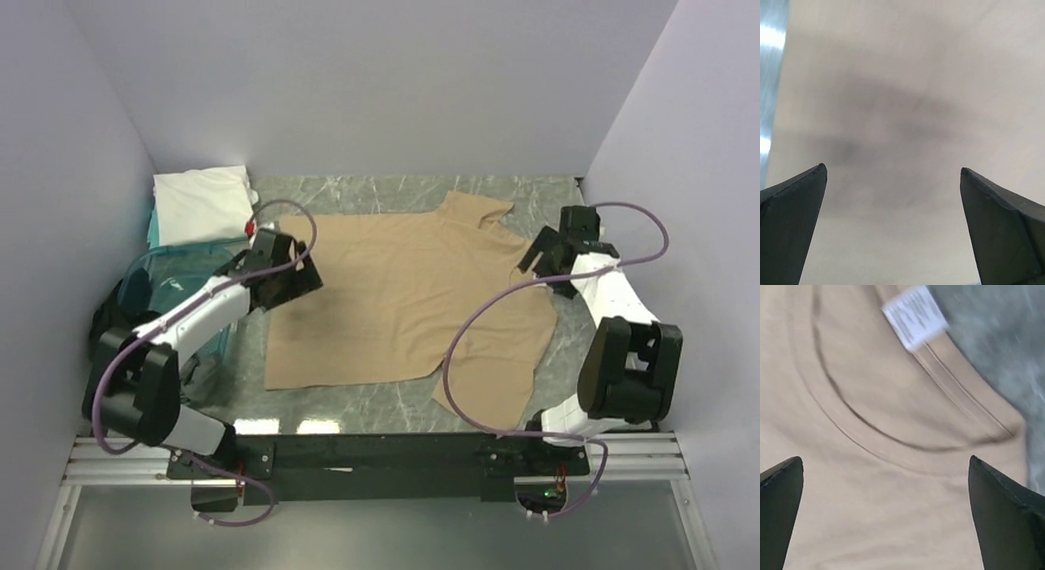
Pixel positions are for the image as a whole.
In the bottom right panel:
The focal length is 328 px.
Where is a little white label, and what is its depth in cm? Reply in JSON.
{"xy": [913, 317], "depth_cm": 20.7}
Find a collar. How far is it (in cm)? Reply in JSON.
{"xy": [864, 438], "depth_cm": 24.1}
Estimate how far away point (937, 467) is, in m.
0.238
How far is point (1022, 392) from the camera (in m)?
0.210
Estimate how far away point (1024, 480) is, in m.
0.229
